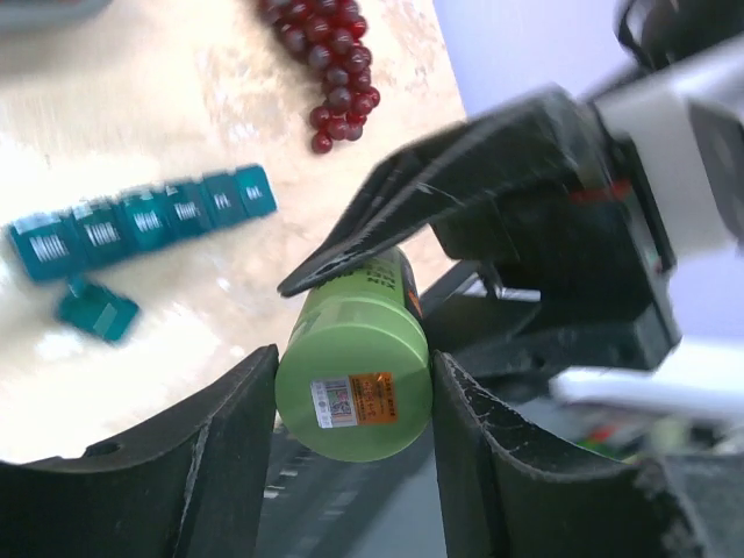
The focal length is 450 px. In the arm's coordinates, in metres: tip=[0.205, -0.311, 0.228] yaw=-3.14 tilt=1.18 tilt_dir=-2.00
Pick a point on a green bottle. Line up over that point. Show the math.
Green bottle: pixel (352, 377)
Where the gripper would land: (127, 355)
Error right in the image: about -0.008 m, ignoring height (the point only appears right of the landing spot because of the viewpoint)
Error up in the image: about -0.006 m
Image right, in the arm's axes = (cos(yaw), sin(yaw)) = (cos(-3.14), sin(-3.14)) = (-1.000, -0.002)
Image up, in the arm's axes = (-sin(yaw), cos(yaw)) = (0.002, -1.000)
Move = error right * image right + error up * image up = -0.008 * (-1.000, -0.002) + (-0.006) * (0.002, -1.000) = (0.008, 0.006) m
Goal = tip + move = (0.205, -0.311) + (0.008, 0.006) = (0.213, -0.305) m
Length of the move = sqrt(0.008^2 + 0.006^2) = 0.010 m
Lined up before the move (within 0.02 m)? 0.010 < 0.02, so yes
